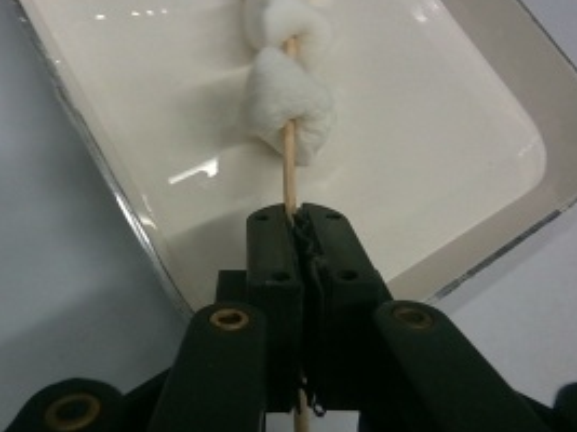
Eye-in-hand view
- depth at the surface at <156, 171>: 0.118 metres
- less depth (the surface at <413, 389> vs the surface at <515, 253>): the surface at <413, 389>
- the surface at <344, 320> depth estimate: 0.075 metres
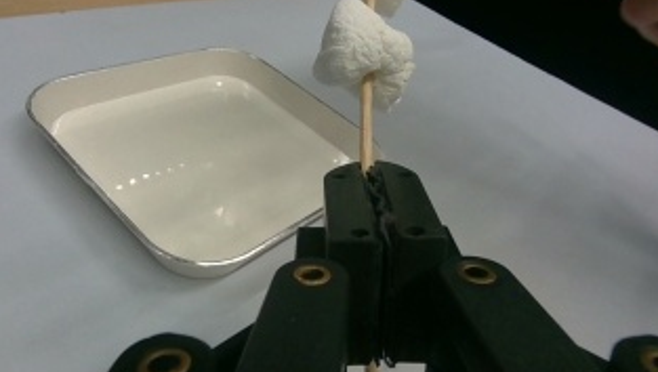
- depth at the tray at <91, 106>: 0.257 metres
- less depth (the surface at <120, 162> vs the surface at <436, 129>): the surface at <120, 162>
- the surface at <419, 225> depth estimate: 0.083 metres
